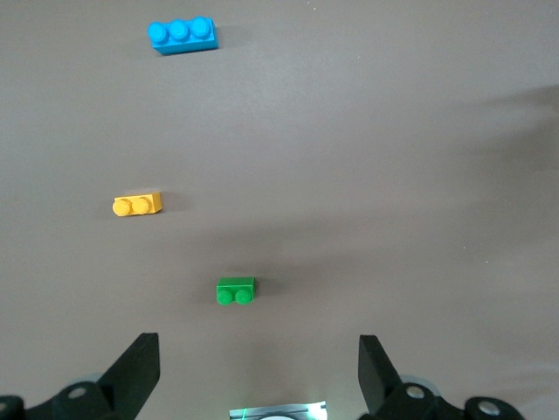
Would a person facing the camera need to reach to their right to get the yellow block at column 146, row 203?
Yes.
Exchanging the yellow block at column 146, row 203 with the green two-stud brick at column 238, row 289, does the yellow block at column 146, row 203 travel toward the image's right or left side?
Right.
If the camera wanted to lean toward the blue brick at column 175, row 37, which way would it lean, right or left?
Left.
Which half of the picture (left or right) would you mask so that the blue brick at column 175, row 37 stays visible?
Right.
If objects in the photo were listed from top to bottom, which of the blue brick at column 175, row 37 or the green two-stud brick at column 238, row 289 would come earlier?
The blue brick.
